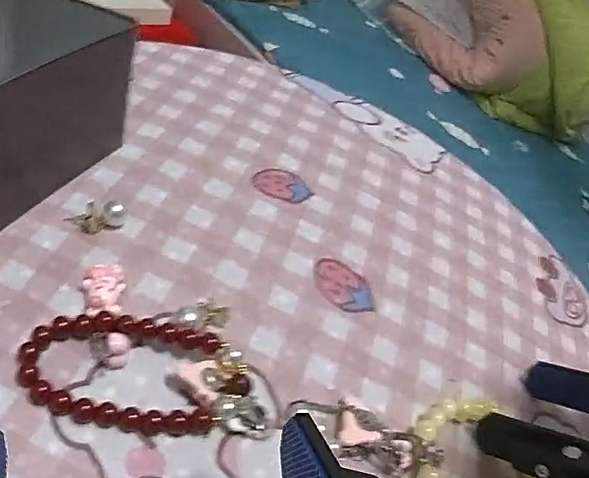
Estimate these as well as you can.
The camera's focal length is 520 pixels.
point (214, 109) z-depth:
31.0 cm
distance camera to point (63, 405):
14.7 cm
Distance (point (214, 109), point (63, 405)):
21.1 cm
far object point (490, 350) vs point (260, 465):
Point (490, 350)
nearest pick (point (152, 143), point (374, 363)):
Point (374, 363)
sensor-to-point (542, 388) distance:
23.2 cm
line length point (260, 465) to point (490, 350):
14.1 cm
